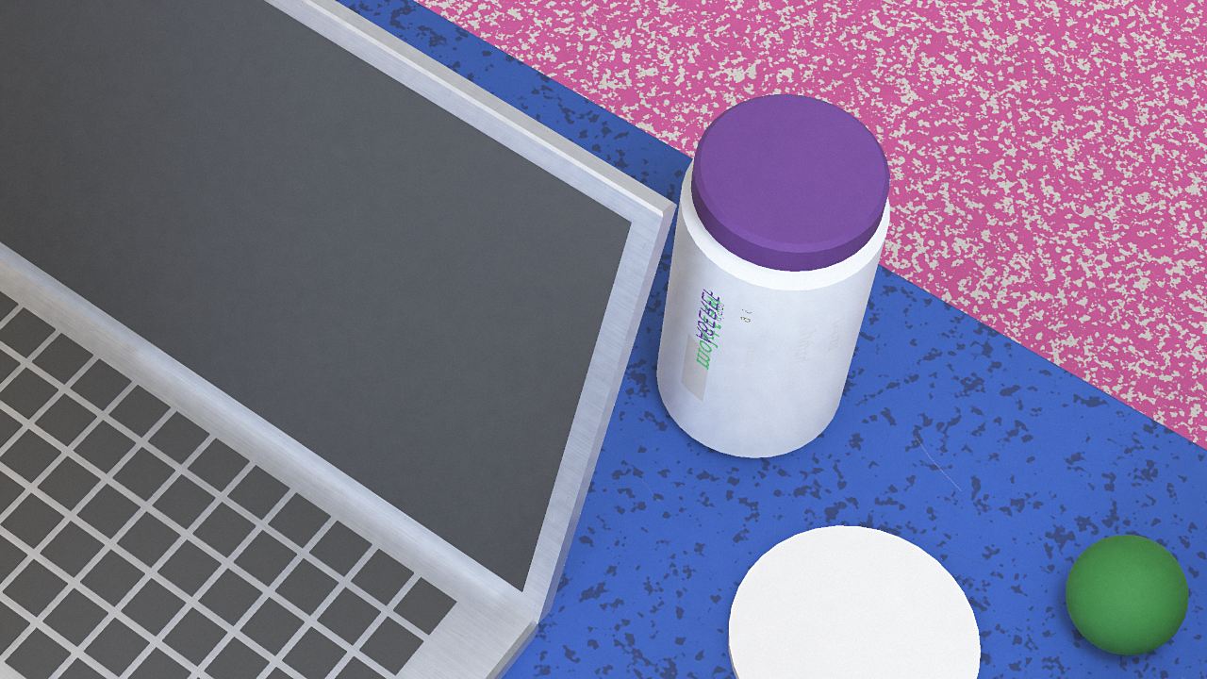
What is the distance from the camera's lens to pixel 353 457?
789 millimetres

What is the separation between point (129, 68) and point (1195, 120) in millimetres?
1444

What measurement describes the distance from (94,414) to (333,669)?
0.137m

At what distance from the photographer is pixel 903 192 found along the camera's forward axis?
1.944 meters

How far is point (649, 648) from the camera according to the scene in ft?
2.587

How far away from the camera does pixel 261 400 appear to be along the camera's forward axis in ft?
2.630

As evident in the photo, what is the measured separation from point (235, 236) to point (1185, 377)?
4.127ft

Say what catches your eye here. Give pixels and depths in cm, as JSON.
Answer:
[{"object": "ball", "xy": [1127, 594], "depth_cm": 76.5}]

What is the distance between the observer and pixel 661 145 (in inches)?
35.82

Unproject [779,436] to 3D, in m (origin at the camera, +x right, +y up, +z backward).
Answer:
(0.065, -0.036, -0.814)

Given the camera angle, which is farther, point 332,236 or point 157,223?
point 157,223

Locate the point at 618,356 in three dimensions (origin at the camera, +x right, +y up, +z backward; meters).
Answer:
(0.005, -0.005, -0.688)

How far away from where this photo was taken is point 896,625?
794 millimetres

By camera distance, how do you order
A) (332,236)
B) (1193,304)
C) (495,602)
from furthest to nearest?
(1193,304) → (495,602) → (332,236)

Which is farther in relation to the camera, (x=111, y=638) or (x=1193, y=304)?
(x=1193, y=304)

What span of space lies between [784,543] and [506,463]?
12.3 cm

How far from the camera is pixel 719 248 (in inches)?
28.89

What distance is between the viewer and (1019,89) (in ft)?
6.608
